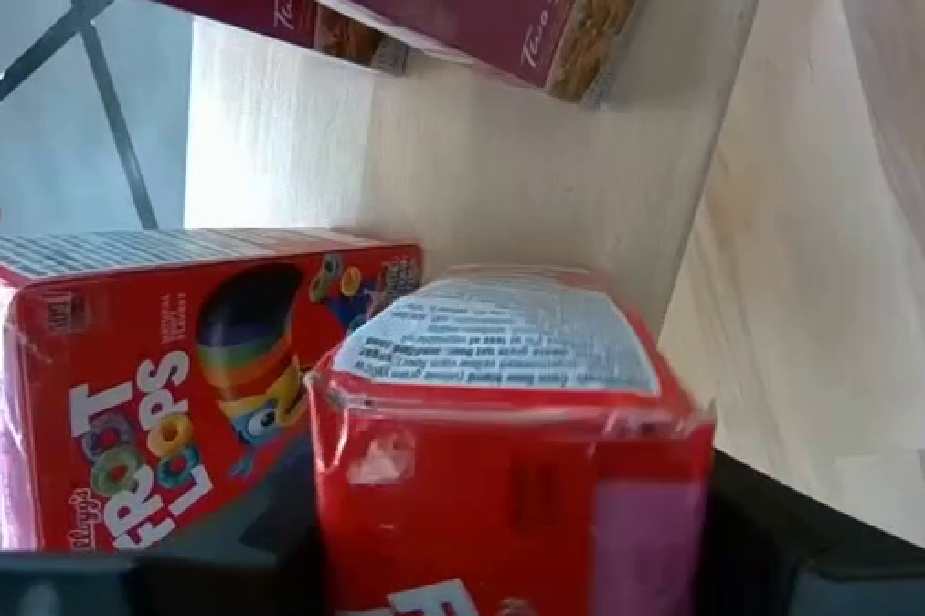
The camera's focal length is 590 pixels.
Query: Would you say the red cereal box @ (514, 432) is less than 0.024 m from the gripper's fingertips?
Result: No.
